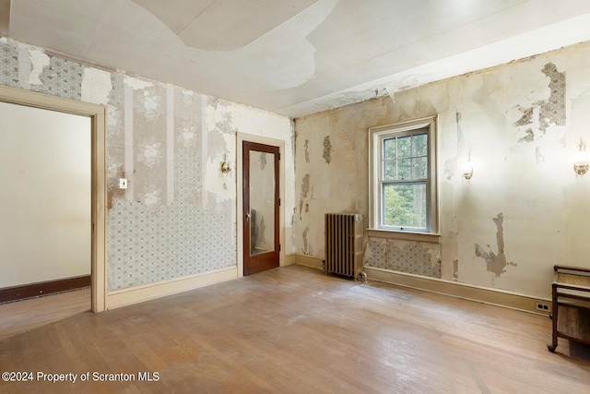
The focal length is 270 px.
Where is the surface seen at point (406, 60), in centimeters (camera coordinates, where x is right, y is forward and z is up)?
(128, 316, 158)

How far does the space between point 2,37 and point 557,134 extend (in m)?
5.73

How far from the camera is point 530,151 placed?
3072mm

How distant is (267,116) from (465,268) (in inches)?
156

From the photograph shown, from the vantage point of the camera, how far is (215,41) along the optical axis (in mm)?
2693

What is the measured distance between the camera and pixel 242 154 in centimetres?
464

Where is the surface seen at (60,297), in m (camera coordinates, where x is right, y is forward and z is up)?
(-3.26, 3.80, -1.40)

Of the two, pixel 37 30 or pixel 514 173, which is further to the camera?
pixel 514 173

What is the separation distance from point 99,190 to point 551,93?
16.9 ft

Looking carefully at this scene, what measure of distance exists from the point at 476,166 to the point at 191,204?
3857mm

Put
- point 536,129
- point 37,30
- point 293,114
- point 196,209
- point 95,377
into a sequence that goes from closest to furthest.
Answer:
point 95,377 < point 37,30 < point 536,129 < point 196,209 < point 293,114

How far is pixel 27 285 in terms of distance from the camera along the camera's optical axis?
12.4ft

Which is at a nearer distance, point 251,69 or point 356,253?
point 251,69

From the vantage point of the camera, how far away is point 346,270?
14.6 ft

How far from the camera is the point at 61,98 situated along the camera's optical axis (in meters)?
2.96

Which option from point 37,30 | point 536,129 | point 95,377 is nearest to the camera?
point 95,377

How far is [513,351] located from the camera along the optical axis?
2.29 meters

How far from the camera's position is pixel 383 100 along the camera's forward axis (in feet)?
14.1

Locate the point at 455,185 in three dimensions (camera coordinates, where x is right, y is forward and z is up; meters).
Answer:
(2.11, 3.58, 0.14)

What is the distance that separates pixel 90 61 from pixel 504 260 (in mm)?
5330

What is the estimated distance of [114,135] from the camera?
330cm

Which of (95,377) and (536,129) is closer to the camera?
(95,377)

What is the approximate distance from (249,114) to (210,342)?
360 centimetres
